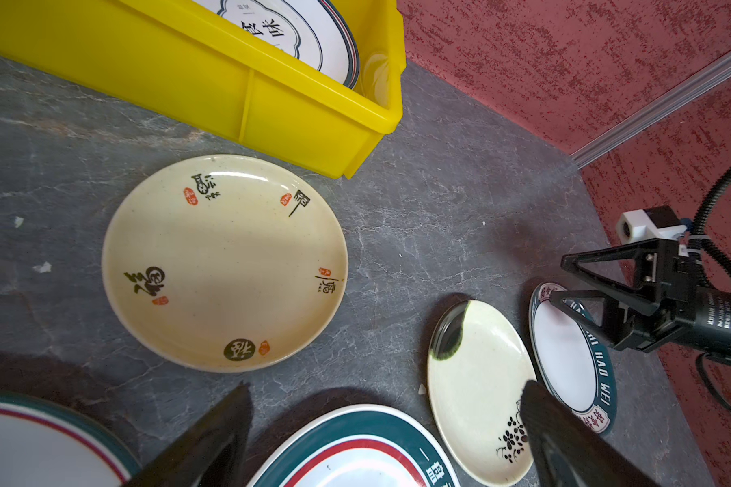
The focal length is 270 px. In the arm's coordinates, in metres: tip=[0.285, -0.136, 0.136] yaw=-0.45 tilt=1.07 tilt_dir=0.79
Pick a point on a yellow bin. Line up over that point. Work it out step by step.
Yellow bin: at (158, 53)
Where the gripper would land: (289, 404)
Error right in the picture ≈ -0.127 m
Error up in the picture ≈ 0.181 m
Picture right, in the arm's axes = (cos(yaw), sin(yaw)) = (cos(-0.45), sin(-0.45)) = (0.900, -0.435)
Picture up, in the arm's axes = (-sin(yaw), cos(yaw)) = (0.435, 0.900)
Move = error right * picture right + error up * picture up = -0.127 * (0.900, -0.435) + 0.181 * (0.435, 0.900) = (-0.036, 0.218) m
Target = tip + move = (0.285, -0.136) + (-0.036, 0.218) = (0.249, 0.082) m
Length of the move = sqrt((-0.036)^2 + 0.218^2) = 0.221 m
Lined up to begin with (within 0.02 m)? 0.221 >= 0.02, so no
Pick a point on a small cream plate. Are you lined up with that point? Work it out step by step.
Small cream plate: at (226, 246)
Where the gripper would land: (289, 404)
Error right in the picture ≈ -0.064 m
Error up in the picture ≈ 0.096 m
Picture right, in the arm's axes = (cos(yaw), sin(yaw)) = (cos(-0.45), sin(-0.45)) = (0.900, -0.435)
Picture up, in the arm's axes = (-sin(yaw), cos(yaw)) = (0.435, 0.900)
Move = error right * picture right + error up * picture up = -0.064 * (0.900, -0.435) + 0.096 * (0.435, 0.900) = (-0.016, 0.114) m
Target = tip + move = (0.285, -0.136) + (-0.016, 0.114) = (0.269, -0.022) m
Length of the move = sqrt((-0.016)^2 + 0.114^2) = 0.115 m
Lined up (within 0.02 m)? 0.115 >= 0.02, so no
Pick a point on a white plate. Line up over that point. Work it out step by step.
White plate: at (480, 367)
Where the gripper would land: (289, 404)
Error right in the picture ≈ 0.191 m
Error up in the picture ≈ 0.030 m
Picture right, in the arm's axes = (cos(yaw), sin(yaw)) = (cos(-0.45), sin(-0.45)) = (0.900, -0.435)
Picture up, in the arm's axes = (-sin(yaw), cos(yaw)) = (0.435, 0.900)
Move = error right * picture right + error up * picture up = 0.191 * (0.900, -0.435) + 0.030 * (0.435, 0.900) = (0.185, -0.056) m
Target = tip + move = (0.285, -0.136) + (0.185, -0.056) = (0.470, -0.192) m
Length of the move = sqrt(0.185^2 + (-0.056)^2) = 0.193 m
Lined up to begin with (within 0.02 m)? 0.193 >= 0.02, so no
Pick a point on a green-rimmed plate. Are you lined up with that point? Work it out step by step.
Green-rimmed plate: at (572, 357)
Where the gripper would land: (289, 404)
Error right in the picture ≈ 0.379 m
Error up in the picture ≈ 0.052 m
Picture right, in the arm's axes = (cos(yaw), sin(yaw)) = (cos(-0.45), sin(-0.45)) = (0.900, -0.435)
Picture up, in the arm's axes = (-sin(yaw), cos(yaw)) = (0.435, 0.900)
Move = error right * picture right + error up * picture up = 0.379 * (0.900, -0.435) + 0.052 * (0.435, 0.900) = (0.364, -0.118) m
Target = tip + move = (0.285, -0.136) + (0.364, -0.118) = (0.649, -0.254) m
Length of the move = sqrt(0.364^2 + (-0.118)^2) = 0.383 m
Lined up (within 0.02 m)? 0.383 >= 0.02, so no
